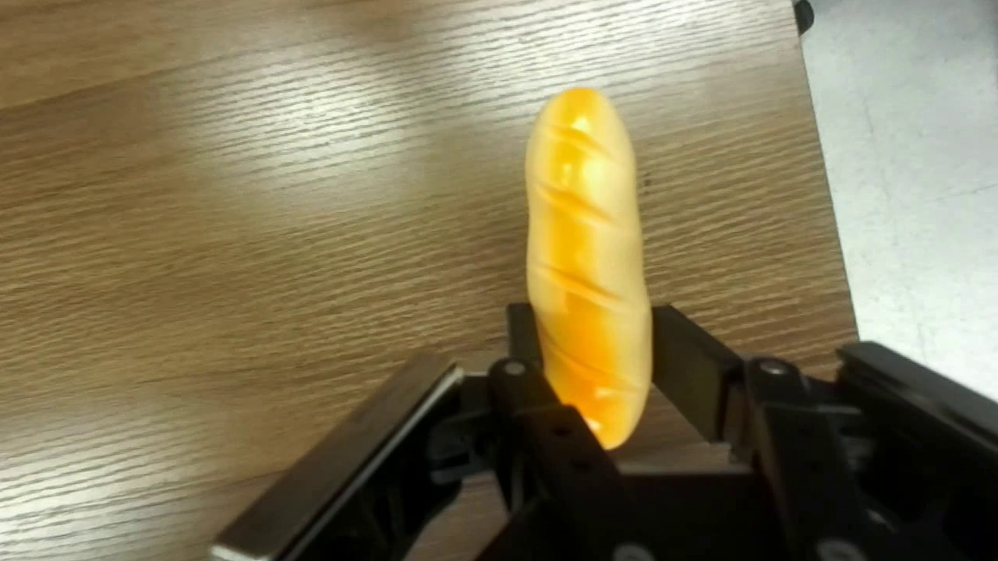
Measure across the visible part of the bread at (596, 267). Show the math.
Real size ≈ 3.4 cm
Endpoints: (526, 275), (643, 263)
Size in the image = √((643 − 526)² + (275 − 263)²) = 118 px
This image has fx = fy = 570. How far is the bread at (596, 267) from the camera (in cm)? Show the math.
Depth = focal length × real size ÷ size in the image = 570 × 3.4 ÷ 118 = 16.4 cm
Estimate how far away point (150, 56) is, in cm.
24.5
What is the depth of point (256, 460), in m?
0.252
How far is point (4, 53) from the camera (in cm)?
25.0
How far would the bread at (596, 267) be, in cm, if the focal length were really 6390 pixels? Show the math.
Depth = focal length × real size ÷ size in the image = 6390 × 3.4 ÷ 118 = 184.1 cm
